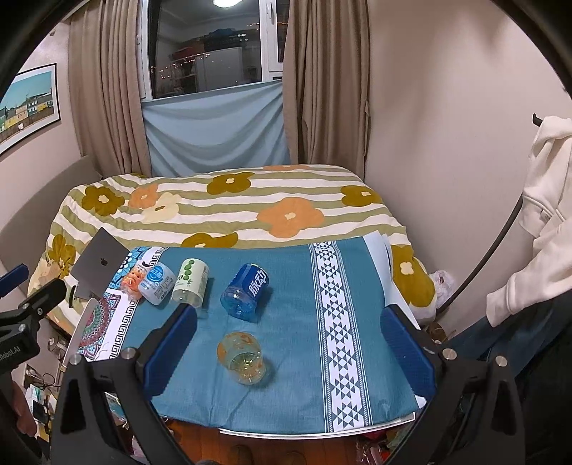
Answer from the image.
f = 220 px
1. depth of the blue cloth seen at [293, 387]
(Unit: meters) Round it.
0.29 meters
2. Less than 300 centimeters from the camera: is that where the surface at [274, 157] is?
yes
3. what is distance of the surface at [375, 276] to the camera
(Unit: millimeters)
449 millimeters
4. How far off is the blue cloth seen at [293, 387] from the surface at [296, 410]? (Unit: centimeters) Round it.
4 centimeters
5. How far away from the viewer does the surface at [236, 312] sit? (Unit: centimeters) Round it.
37 centimeters
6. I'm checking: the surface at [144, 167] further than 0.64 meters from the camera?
yes
